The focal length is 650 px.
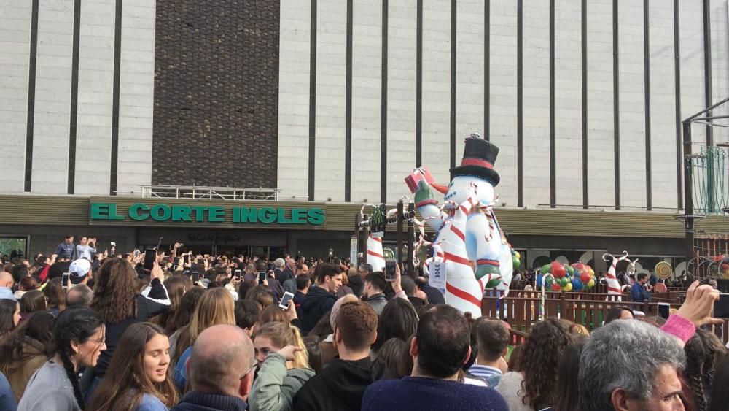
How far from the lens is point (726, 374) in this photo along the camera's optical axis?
247 cm

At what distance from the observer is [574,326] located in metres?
4.45

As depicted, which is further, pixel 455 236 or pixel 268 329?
pixel 455 236

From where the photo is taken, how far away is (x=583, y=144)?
124 ft

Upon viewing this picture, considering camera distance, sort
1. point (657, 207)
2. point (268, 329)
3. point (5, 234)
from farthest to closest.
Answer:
1. point (657, 207)
2. point (5, 234)
3. point (268, 329)

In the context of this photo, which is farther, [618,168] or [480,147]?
[618,168]

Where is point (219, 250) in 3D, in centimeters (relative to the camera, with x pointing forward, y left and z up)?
(3334, 740, -228)

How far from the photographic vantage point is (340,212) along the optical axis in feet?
109

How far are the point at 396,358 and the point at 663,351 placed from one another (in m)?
2.17

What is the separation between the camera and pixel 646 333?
237 centimetres

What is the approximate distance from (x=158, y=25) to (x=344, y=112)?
34.7ft

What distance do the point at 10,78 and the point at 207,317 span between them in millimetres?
32095

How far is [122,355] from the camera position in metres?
3.52

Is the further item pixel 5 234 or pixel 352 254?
pixel 5 234

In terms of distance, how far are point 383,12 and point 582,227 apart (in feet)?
53.0

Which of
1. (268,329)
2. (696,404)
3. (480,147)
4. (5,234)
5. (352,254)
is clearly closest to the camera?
(696,404)

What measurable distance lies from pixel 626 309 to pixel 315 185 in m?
29.1

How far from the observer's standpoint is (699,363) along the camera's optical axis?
154 inches

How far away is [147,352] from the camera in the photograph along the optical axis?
3.52 meters

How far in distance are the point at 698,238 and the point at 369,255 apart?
1177cm

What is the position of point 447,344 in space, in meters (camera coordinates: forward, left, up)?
(3.15, -0.40, -0.67)

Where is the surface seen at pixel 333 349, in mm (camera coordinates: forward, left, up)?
(4824, 229, -1063)

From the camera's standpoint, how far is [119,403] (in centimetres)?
329
